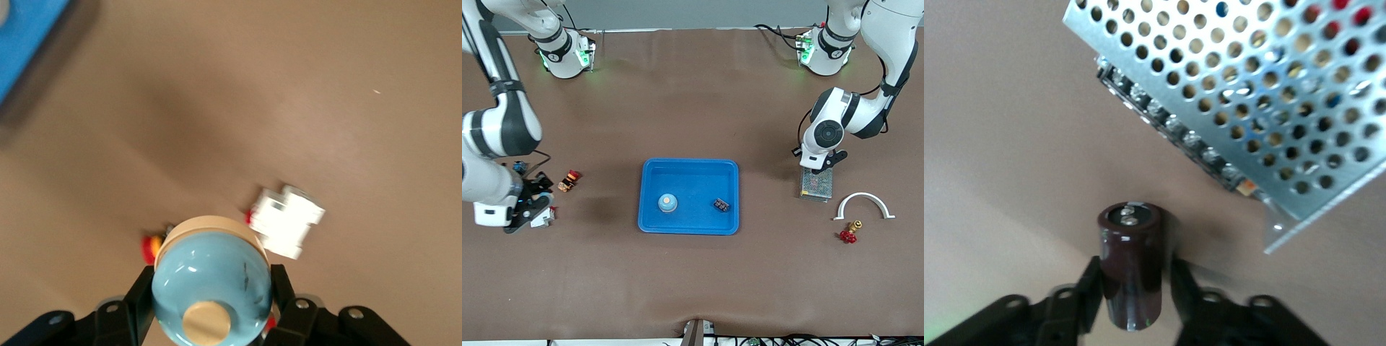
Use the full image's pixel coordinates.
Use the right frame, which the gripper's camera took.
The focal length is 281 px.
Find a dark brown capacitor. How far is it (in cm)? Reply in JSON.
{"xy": [1130, 266], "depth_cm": 12.8}
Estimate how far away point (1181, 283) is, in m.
0.131
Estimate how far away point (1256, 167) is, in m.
0.083
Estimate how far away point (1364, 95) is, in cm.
6.8
